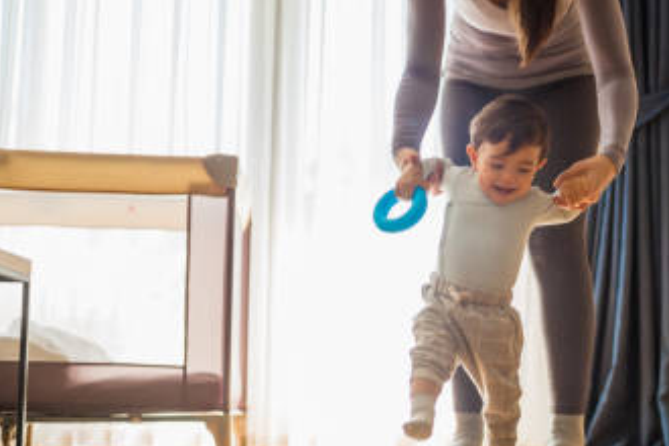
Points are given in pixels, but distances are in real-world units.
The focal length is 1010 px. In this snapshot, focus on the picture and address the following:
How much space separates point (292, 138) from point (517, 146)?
1944 mm

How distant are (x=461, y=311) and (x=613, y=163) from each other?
39cm

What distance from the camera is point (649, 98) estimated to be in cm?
331

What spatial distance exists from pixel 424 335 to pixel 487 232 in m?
0.24

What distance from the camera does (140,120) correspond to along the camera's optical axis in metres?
3.84

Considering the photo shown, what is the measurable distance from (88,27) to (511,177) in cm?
250

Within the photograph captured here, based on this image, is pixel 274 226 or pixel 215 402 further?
pixel 274 226

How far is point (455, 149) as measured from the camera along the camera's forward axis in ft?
6.91

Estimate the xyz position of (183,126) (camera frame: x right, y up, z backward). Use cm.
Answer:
(-55, 35, -379)

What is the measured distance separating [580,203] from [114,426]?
225 centimetres

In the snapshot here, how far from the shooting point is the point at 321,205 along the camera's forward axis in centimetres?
372

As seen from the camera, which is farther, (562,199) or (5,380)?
(5,380)

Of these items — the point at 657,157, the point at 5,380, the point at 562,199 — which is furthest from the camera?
the point at 657,157

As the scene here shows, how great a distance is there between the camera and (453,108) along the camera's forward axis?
6.99 feet

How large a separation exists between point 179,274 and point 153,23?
1430 mm

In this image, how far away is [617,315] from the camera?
10.6 ft

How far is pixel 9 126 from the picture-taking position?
12.9 ft

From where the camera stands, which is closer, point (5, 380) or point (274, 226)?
point (5, 380)

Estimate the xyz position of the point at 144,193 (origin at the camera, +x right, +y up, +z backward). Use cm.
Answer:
(-51, 8, -279)

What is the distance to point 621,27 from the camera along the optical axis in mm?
1890

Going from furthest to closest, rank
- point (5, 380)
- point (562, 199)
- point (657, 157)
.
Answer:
point (657, 157) > point (5, 380) > point (562, 199)

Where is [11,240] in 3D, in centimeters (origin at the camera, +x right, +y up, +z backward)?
(-91, -5, -294)

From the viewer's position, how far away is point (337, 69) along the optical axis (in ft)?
12.4
